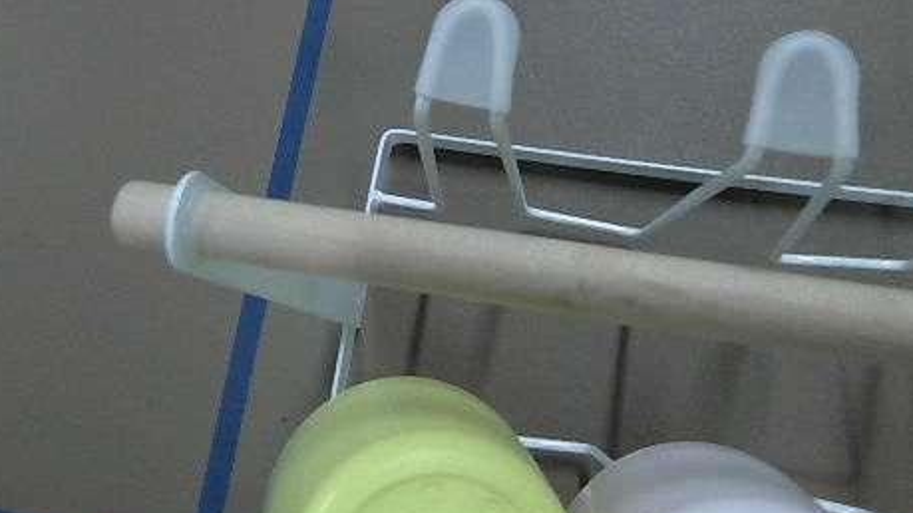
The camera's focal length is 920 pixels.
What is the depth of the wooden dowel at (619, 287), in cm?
15.8
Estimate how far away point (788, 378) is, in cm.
31.3
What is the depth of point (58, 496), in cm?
34.7
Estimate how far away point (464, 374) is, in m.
0.331
